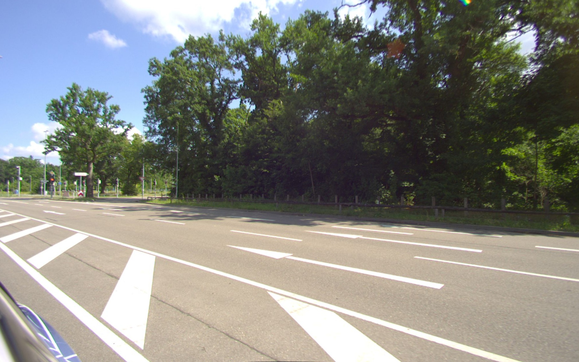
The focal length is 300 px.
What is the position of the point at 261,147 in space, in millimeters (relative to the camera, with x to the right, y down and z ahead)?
(-2458, -3376, 31997)

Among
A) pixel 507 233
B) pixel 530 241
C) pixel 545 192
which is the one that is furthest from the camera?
pixel 545 192

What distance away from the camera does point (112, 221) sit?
45.9 ft

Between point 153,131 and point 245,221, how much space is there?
34317 mm

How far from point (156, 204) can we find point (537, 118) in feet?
97.4

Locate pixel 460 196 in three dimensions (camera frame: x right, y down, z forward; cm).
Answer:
(978, 89, 1676)

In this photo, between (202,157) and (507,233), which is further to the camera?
(202,157)

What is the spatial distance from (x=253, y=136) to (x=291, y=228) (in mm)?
20018

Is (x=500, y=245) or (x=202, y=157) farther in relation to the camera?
(x=202, y=157)

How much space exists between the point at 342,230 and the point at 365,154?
1526 cm

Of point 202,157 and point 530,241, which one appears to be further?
point 202,157

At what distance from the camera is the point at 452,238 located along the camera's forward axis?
8570mm

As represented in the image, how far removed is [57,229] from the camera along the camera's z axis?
448 inches

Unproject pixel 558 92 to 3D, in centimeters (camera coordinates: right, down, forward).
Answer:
(1281, -397, 1411)

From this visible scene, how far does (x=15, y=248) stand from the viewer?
307 inches

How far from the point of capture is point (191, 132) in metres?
42.3

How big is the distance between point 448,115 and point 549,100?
6.90m

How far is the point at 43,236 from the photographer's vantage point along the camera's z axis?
9665mm

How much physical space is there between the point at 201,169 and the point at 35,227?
82.0ft

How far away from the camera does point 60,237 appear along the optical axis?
9.41 meters

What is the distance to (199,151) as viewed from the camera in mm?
40411

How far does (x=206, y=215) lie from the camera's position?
16.9 metres

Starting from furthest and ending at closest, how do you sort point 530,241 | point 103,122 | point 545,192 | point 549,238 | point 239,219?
1. point 103,122
2. point 545,192
3. point 239,219
4. point 549,238
5. point 530,241
